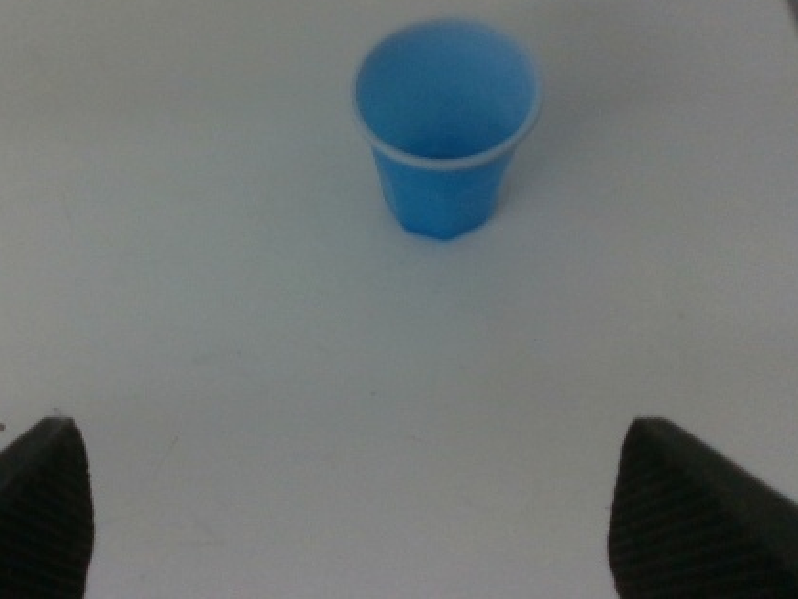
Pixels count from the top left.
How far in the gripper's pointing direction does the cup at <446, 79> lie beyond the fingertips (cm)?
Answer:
Approx. 25 cm
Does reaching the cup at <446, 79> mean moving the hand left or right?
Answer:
Right
